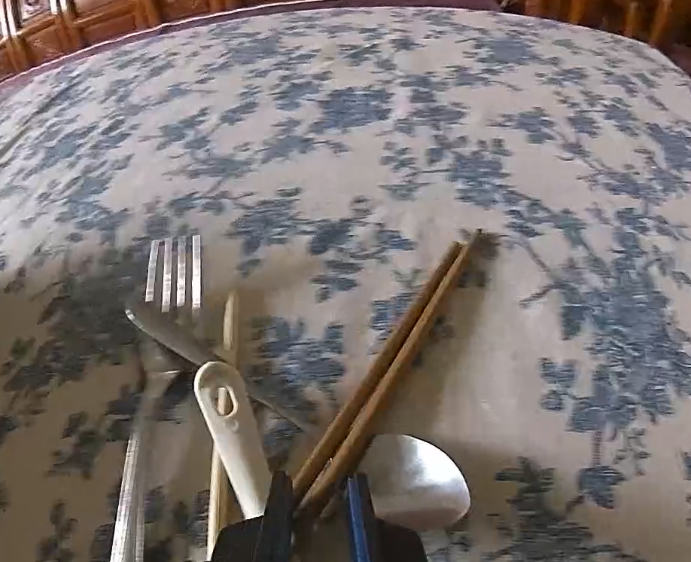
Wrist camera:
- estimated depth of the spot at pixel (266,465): 129 mm
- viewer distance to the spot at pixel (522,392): 147 mm
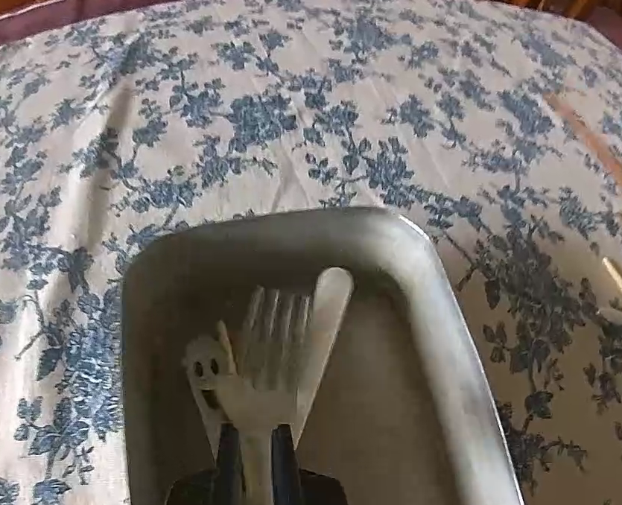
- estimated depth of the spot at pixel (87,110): 327 mm
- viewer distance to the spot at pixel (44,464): 161 mm
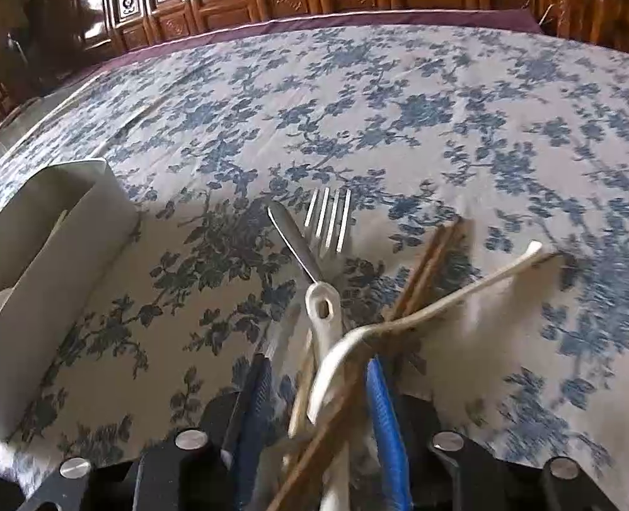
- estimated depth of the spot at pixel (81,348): 208 mm
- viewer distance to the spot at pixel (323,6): 1056 mm
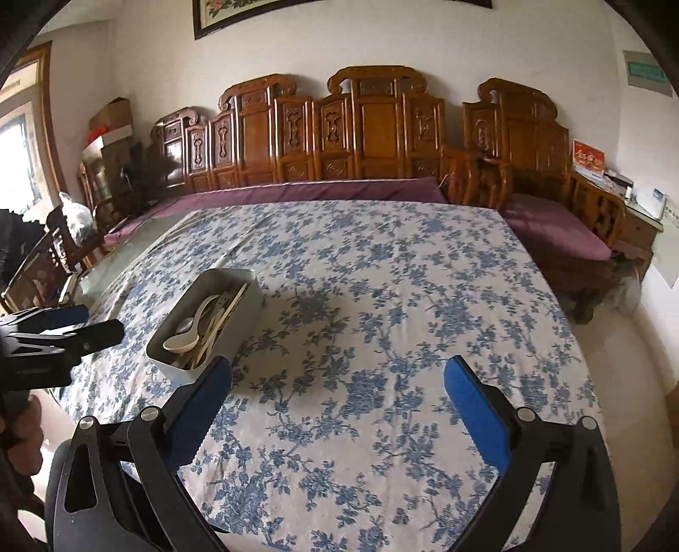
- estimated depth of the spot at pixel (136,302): 470 mm
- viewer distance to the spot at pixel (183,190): 1541 mm
